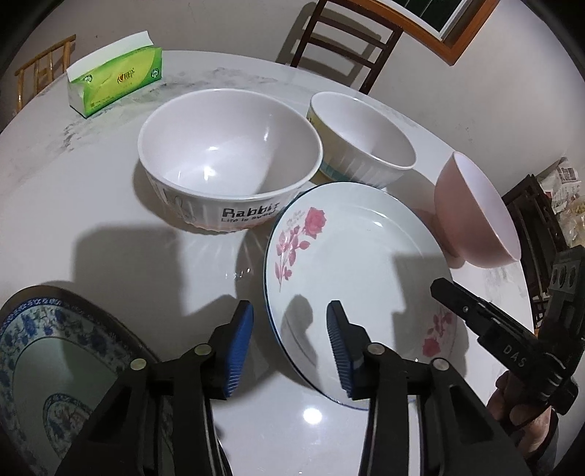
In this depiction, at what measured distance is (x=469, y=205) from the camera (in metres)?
0.160

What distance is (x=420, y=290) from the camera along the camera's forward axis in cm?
17.7

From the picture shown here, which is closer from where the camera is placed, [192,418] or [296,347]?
[192,418]

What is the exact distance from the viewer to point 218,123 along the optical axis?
0.497 feet

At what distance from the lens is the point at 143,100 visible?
0.195 meters

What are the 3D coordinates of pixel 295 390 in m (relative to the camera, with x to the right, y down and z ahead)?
(0.003, 0.089, 0.121)

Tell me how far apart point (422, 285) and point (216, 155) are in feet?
0.697

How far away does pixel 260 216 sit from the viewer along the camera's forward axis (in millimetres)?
120

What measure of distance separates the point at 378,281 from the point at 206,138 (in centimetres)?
18.1

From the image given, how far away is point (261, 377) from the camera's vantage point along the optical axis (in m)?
0.120

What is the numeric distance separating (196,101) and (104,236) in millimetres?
119

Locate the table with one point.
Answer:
(91,205)

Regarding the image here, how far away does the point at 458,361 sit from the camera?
0.168m

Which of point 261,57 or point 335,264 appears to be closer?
point 335,264

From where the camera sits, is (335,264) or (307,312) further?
(335,264)

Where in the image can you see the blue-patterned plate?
(55, 366)

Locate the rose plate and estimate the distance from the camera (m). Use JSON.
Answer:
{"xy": [358, 256], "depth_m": 0.180}

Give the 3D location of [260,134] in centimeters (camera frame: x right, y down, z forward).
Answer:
(-2.5, -9.2, 16.4)

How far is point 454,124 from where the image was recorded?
91.4cm

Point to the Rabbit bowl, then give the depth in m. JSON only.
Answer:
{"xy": [227, 154], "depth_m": 0.169}

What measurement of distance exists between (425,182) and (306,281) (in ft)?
0.892

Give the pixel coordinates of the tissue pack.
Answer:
[113,73]
